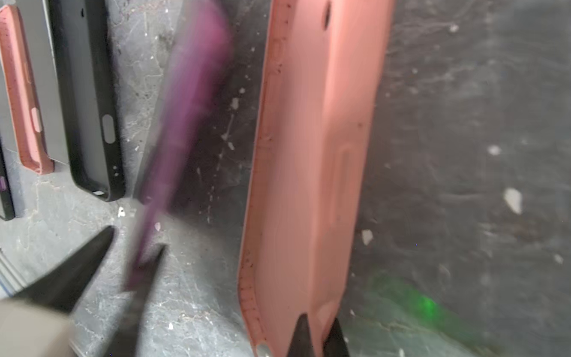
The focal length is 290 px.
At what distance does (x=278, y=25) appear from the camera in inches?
4.58

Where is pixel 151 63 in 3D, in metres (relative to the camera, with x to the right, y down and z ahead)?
(-0.080, -0.066, 0.182)

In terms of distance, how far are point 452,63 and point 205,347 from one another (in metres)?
0.208

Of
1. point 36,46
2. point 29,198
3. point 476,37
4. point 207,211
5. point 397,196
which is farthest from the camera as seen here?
point 29,198

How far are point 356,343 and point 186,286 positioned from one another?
0.123 metres

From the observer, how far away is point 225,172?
0.518 feet

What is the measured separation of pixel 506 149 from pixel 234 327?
16.3 centimetres

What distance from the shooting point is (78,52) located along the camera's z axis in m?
0.233

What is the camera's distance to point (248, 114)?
5.49 inches

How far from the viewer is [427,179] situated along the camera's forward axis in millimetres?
93

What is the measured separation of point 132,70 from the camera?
0.646 ft

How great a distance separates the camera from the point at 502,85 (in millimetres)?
75

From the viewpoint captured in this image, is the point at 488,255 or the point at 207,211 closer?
the point at 488,255

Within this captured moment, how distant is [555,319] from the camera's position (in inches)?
3.06

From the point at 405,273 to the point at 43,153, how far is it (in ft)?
1.178

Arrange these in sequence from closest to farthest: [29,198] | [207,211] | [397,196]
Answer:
1. [397,196]
2. [207,211]
3. [29,198]

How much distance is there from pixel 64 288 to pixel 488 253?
0.166m

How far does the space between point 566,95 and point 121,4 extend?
23.1 centimetres

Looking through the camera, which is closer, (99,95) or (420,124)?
(420,124)

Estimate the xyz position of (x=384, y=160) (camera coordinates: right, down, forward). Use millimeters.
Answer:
(36, -6, 102)

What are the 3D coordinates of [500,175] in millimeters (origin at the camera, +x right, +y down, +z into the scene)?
(65, -1, 80)

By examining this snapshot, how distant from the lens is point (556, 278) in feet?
0.248
